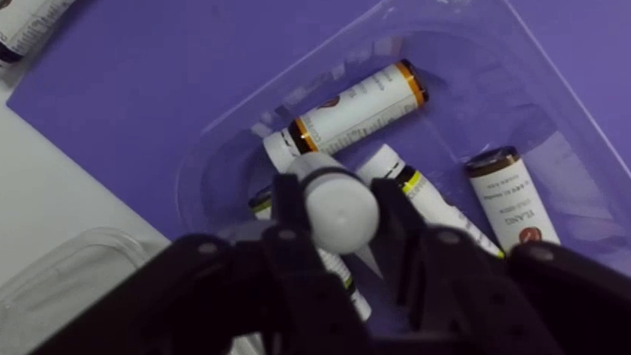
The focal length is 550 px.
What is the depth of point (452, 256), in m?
0.120
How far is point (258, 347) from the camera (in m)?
0.287
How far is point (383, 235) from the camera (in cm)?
15.4
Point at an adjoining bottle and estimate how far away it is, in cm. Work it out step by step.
Position in the image: (390, 94)
Edges: (271, 159), (418, 79)
Size in the image = √((418 − 271)² + (159 − 79)²) = 167 px
Physical size ≈ 7.7 cm
Depth = focal length × physical size ÷ size in the image = 550 × 7.7 ÷ 167 = 25.4 cm
